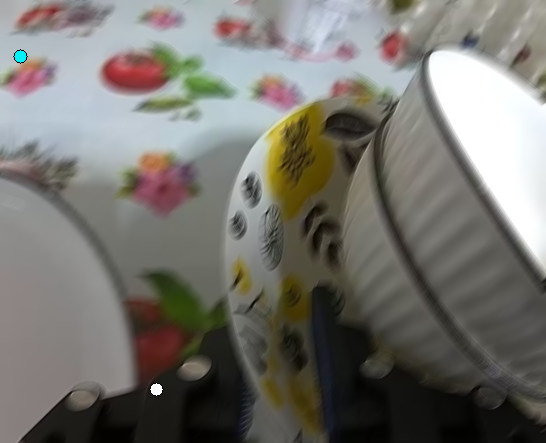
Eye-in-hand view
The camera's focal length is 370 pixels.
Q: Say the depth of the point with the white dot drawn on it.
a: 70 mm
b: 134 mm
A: a
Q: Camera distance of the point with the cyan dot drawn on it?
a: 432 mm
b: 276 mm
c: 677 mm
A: b
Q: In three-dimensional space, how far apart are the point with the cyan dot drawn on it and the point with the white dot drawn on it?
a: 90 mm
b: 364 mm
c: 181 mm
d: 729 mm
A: b
